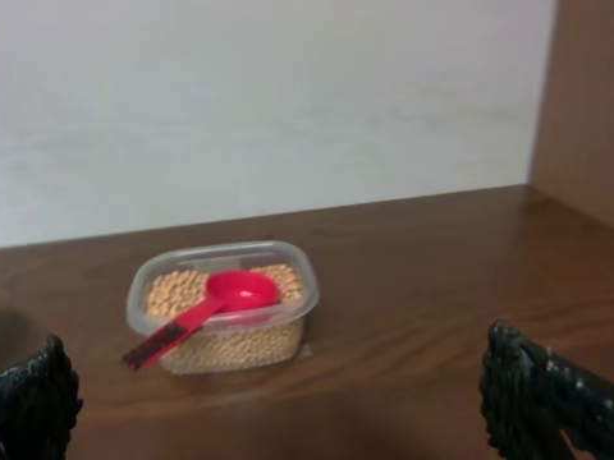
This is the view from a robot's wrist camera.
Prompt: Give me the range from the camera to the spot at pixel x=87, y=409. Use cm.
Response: I'd say 31.8 centimeters.

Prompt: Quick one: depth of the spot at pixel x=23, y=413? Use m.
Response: Estimated at 0.074 meters.

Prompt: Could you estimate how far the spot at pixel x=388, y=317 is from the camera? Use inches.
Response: About 16.7 inches from the camera.

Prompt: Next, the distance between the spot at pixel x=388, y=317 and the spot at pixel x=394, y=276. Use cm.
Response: They're about 7.8 centimeters apart.

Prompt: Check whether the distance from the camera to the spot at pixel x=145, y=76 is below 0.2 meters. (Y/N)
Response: N

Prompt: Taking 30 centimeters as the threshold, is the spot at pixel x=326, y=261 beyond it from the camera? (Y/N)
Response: Y

